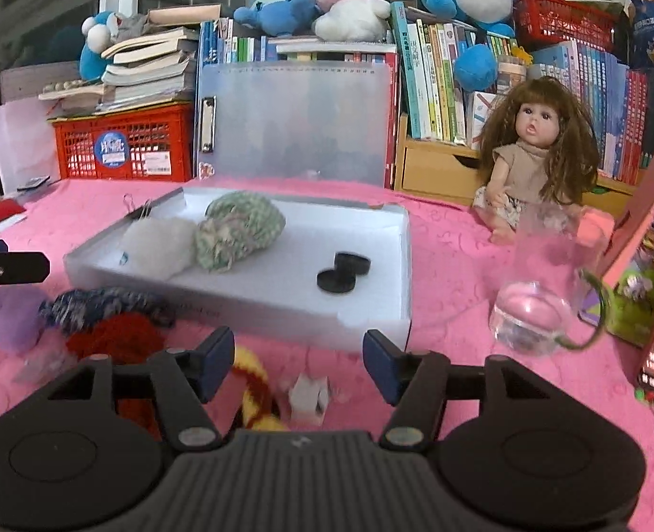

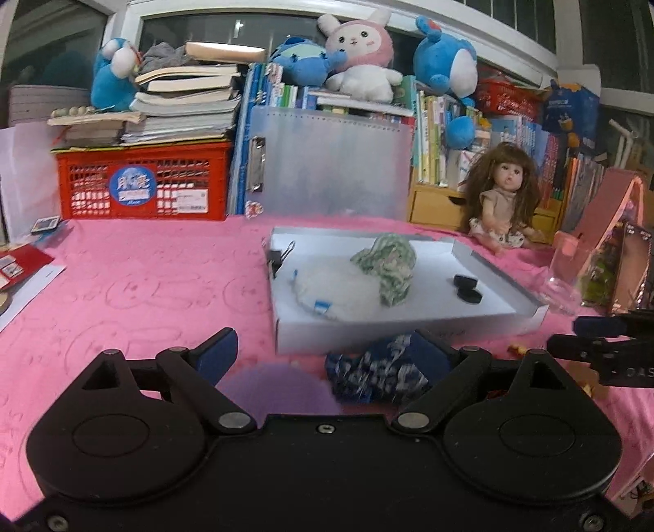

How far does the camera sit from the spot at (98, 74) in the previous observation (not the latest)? Approx. 568 mm
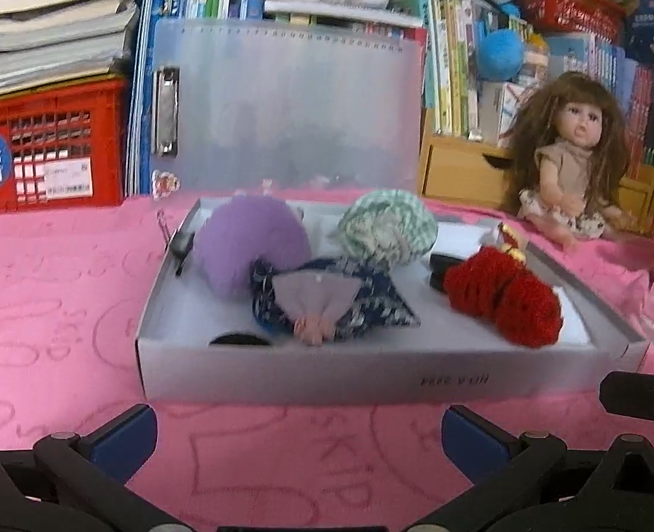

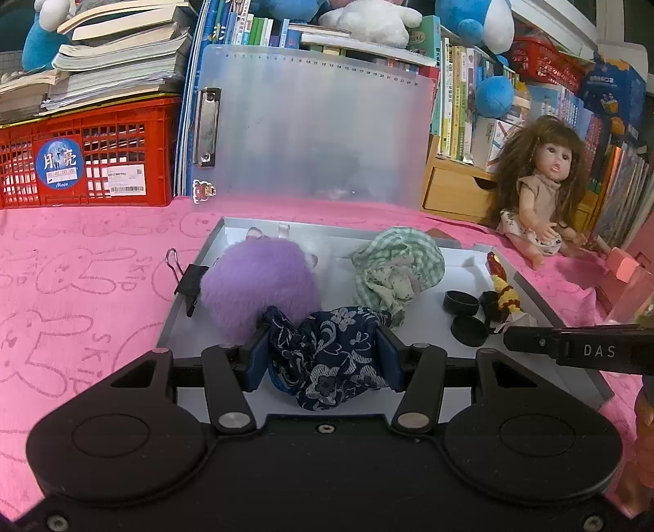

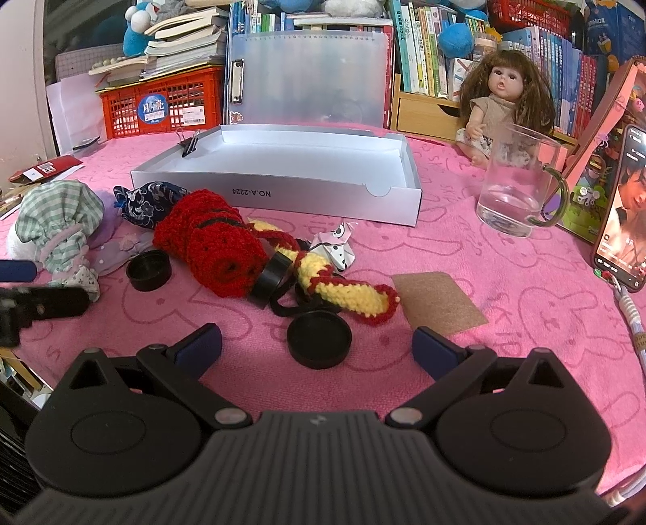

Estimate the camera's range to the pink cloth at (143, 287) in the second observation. Approx. 295 mm
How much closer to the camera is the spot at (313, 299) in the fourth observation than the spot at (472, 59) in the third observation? 392 mm
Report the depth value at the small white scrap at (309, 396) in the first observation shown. Approx. 181 mm
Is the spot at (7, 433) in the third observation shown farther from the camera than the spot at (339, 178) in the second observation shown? No
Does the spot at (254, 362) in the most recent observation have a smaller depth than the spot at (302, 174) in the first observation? Yes
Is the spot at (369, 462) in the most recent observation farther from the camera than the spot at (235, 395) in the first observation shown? No
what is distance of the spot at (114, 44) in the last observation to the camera Approx. 554 mm
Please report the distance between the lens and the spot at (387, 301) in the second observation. Approx. 317 mm
